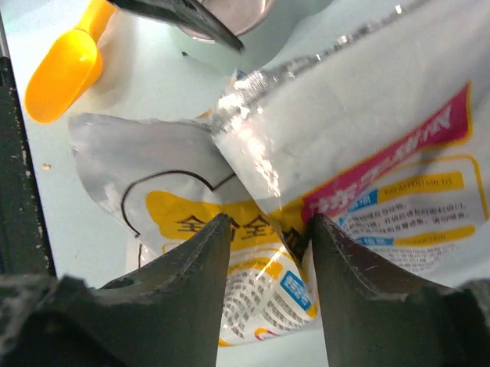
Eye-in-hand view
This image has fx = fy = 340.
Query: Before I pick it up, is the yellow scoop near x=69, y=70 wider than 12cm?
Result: no
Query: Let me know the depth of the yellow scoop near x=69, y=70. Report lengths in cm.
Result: 40.5
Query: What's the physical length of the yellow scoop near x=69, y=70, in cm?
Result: 15.3
